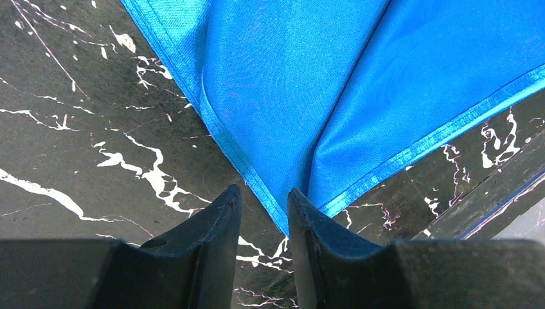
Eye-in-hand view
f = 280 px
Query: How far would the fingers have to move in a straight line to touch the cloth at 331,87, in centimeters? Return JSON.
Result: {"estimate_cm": 7.4}
